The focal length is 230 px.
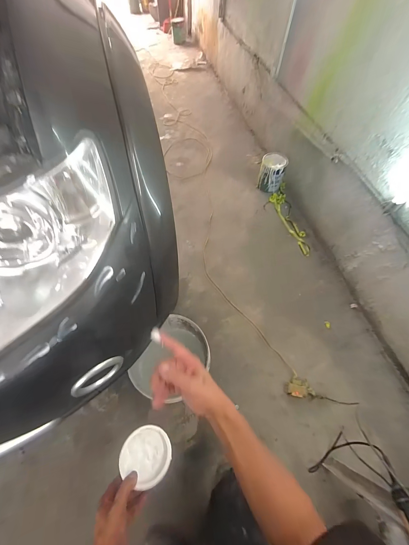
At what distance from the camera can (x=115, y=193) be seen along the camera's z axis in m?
0.407

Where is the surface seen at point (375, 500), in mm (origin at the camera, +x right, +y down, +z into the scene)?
(478, 637, 656)

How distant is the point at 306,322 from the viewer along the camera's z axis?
3.858 ft

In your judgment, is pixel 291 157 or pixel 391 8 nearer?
pixel 391 8

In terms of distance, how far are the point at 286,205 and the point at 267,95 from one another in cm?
70.3

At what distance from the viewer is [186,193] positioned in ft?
5.420

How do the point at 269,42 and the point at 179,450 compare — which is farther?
the point at 269,42

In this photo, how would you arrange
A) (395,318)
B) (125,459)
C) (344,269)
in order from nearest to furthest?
(125,459) → (395,318) → (344,269)

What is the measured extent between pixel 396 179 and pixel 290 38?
0.924m

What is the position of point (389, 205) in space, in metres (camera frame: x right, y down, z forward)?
(0.695, -0.250, 0.880)

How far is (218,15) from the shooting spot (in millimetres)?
1832

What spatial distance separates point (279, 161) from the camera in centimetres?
145.8

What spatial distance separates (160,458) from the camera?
49.8cm

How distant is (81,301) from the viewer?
0.368 metres

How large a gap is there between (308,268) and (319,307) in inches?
9.48

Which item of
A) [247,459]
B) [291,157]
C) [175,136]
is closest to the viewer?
[247,459]

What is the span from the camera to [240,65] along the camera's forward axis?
176.5 cm

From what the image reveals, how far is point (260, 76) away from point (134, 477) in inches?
79.95

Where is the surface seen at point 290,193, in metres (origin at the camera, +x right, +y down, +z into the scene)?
(0.557, -0.512, 1.523)

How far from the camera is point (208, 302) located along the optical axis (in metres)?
1.261

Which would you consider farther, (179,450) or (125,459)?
(179,450)

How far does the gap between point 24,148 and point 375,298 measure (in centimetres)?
129.1

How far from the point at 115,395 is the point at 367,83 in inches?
62.80
